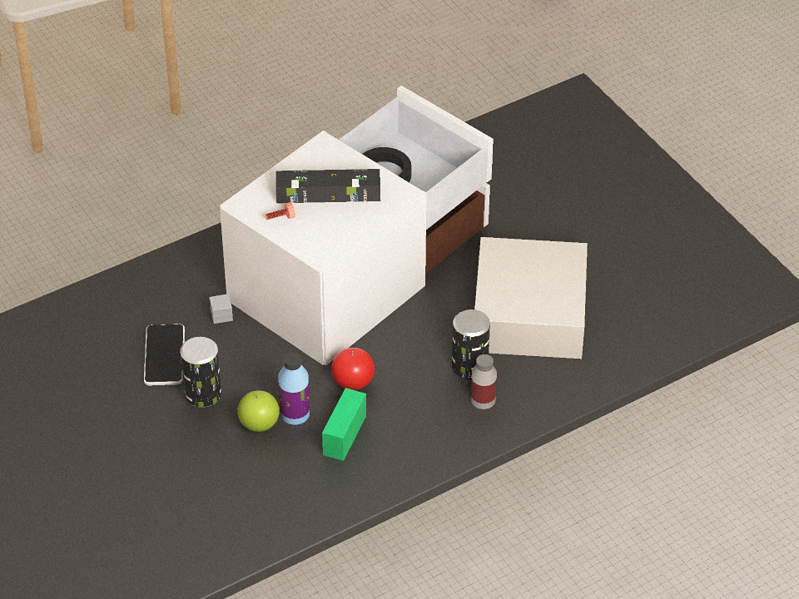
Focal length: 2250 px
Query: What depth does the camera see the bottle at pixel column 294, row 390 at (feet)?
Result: 12.9 feet
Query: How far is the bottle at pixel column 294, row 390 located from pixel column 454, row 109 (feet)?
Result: 7.1 feet
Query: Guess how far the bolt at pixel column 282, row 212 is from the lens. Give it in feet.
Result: 13.1 feet
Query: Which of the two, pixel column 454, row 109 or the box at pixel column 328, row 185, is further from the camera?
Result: pixel column 454, row 109
